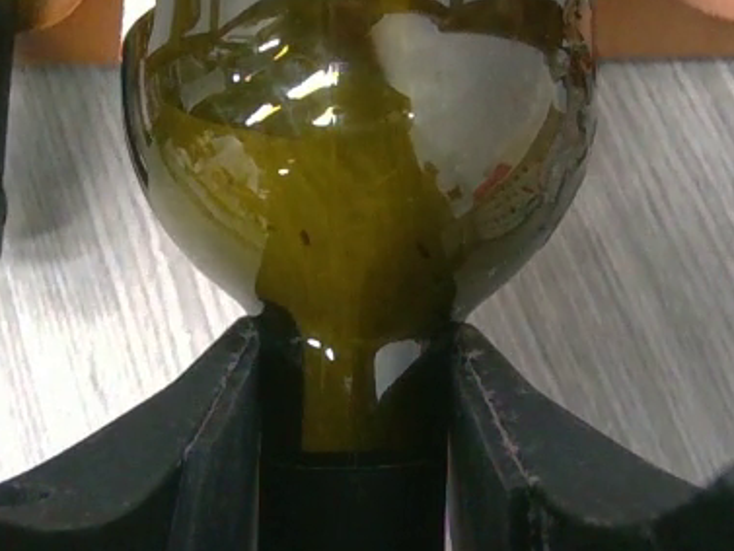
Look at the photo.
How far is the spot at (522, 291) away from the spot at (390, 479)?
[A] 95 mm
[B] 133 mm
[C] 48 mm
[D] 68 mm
A
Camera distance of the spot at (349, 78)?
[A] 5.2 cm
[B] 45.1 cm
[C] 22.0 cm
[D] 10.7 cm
D
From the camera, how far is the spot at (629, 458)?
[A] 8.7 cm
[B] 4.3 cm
A
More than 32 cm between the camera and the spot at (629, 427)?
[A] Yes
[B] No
B
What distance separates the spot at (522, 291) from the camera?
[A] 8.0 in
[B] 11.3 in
A
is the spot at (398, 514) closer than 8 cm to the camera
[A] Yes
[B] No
B
